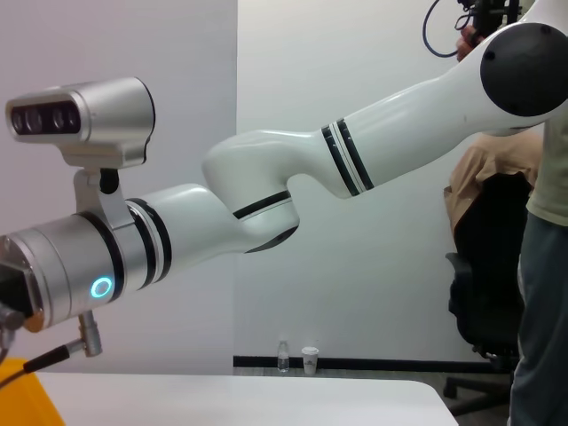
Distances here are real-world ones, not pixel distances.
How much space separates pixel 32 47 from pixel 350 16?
205.2 centimetres

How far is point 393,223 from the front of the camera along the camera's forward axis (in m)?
2.677

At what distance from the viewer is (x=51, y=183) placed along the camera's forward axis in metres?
0.729

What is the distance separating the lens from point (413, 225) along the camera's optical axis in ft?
8.789

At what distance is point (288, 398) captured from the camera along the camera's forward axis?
0.642 m

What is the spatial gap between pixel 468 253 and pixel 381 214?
19.80 inches

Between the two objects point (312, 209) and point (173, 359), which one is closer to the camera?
point (173, 359)

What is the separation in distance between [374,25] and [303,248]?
3.640 feet

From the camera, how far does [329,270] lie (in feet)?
8.927

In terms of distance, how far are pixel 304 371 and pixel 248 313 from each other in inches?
17.37

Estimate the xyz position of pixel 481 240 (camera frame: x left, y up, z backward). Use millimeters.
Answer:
(-861, -104, -2300)

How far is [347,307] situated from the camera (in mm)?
2752

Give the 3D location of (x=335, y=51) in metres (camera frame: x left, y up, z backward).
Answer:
(-0.267, 0.769, -2.532)

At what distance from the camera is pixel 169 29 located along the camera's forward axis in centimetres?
71.1

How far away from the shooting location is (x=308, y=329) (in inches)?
109.00

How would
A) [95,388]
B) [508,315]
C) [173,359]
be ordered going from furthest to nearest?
1. [508,315]
2. [173,359]
3. [95,388]

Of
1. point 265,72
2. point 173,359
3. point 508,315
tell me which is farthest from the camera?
point 265,72

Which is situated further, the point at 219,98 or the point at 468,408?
the point at 468,408

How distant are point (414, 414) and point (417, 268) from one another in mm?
2178

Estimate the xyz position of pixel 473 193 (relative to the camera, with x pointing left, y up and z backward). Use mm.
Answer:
(-900, 99, -2503)

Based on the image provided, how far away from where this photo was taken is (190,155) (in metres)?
0.731

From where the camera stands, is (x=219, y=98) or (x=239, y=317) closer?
(x=219, y=98)

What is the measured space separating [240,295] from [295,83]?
1.081m
